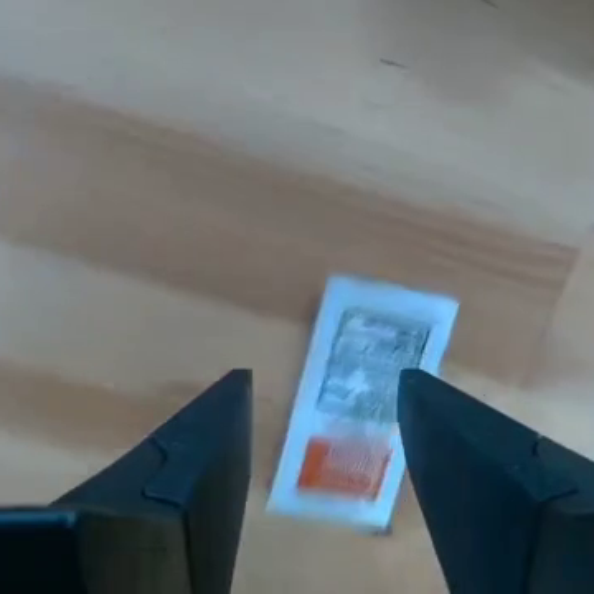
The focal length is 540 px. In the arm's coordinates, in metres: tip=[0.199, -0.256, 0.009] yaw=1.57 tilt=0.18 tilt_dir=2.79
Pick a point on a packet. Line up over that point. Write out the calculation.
Packet: at (358, 401)
Spot straight below the gripper: (320, 352)
Error right in the picture: about 0.010 m
Error up in the picture: about -0.014 m
Picture right, in the arm's axes = (cos(yaw), sin(yaw)) = (cos(1.57), sin(1.57)) = (0.001, 1.000)
Picture up, in the arm's axes = (-sin(yaw), cos(yaw)) = (-1.000, 0.001)
Move = error right * picture right + error up * picture up = 0.010 * (0.001, 1.000) + (-0.014) * (-1.000, 0.001) = (0.014, 0.010) m
New position = tip + move = (0.199, -0.256) + (0.014, 0.010) = (0.213, -0.246) m
Length of the move = sqrt(0.014^2 + 0.010^2) = 0.017 m
Lined up before moving (within 0.02 m)? 0.017 < 0.02, so yes
